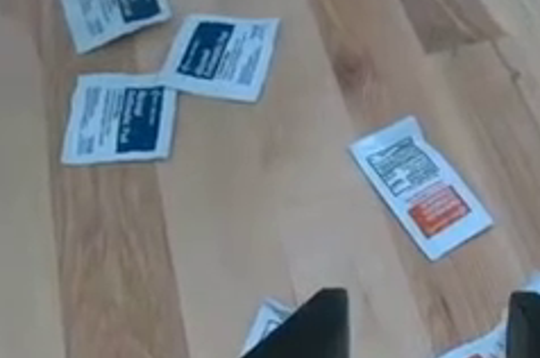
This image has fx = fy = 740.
Estimate the distance between the camera and the red-printed packet at (441, 214). Answer: 29.8 cm
Quick check: width of the red-printed packet at (441, 214)? Answer: 3.0 cm
